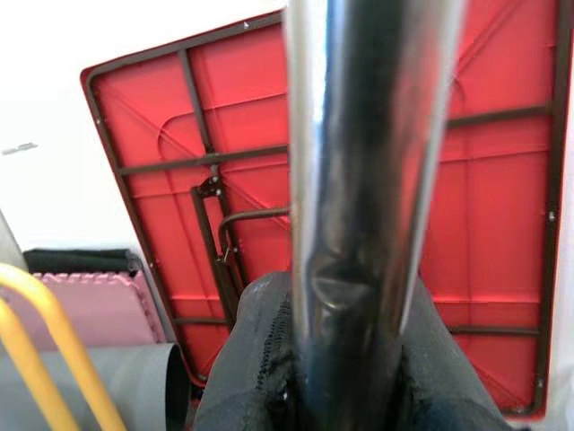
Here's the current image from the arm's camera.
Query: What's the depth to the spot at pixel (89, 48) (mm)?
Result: Roughly 821 mm
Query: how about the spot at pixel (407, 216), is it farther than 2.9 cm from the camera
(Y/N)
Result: Y
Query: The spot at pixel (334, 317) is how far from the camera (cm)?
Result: Roughly 6.8 cm
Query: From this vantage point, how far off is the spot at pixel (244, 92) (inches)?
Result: Roughly 27.2 in
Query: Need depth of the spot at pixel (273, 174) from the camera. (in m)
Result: Roughly 0.734 m
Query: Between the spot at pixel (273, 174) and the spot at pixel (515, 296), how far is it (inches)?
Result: Roughly 20.3 in
